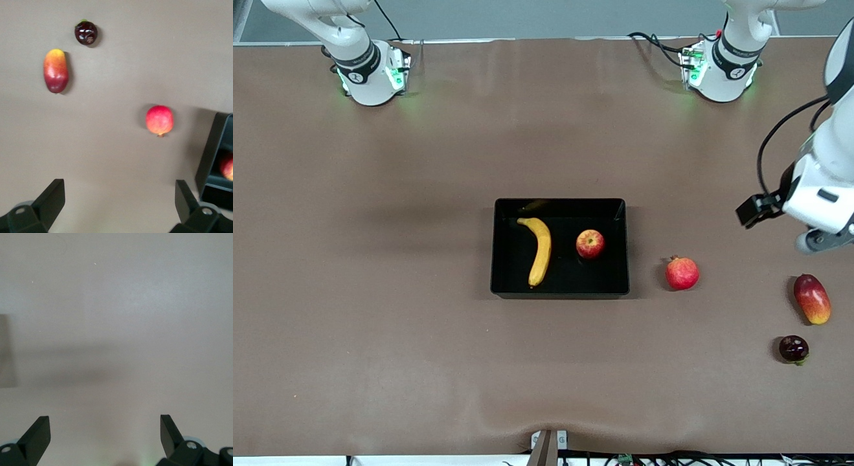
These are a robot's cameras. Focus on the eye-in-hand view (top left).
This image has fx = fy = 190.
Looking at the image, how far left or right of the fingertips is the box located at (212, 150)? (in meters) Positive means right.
0.213
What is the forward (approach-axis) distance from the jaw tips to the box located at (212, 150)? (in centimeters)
30.3
